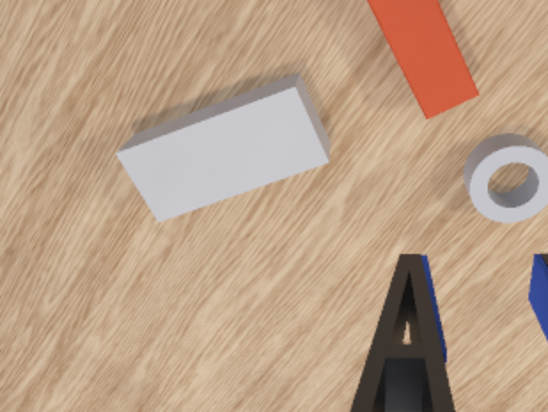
**Question:** Which is nearest the camera out of the spot at pixel <476, 50> and the spot at pixel <86, 297>?
[A] the spot at pixel <476, 50> [B] the spot at pixel <86, 297>
**Answer:** [A]

**Question:** what depth is the block at <415, 25> at
[A] 421 millimeters [B] 250 millimeters
**Answer:** [B]

**Question:** Determine the distance from the spot at pixel <139, 251> to the block at <415, 25>.
[A] 97 millimeters [B] 154 millimeters [C] 243 millimeters
**Answer:** [C]

**Question:** What distance is the spot at pixel <525, 322> from the camera at?
[A] 796 millimeters [B] 377 millimeters
**Answer:** [B]

**Question:** How far into the scene is the spot at pixel <499, 34>, counting from the camera?
[A] 125 millimeters [B] 270 millimeters
**Answer:** [B]

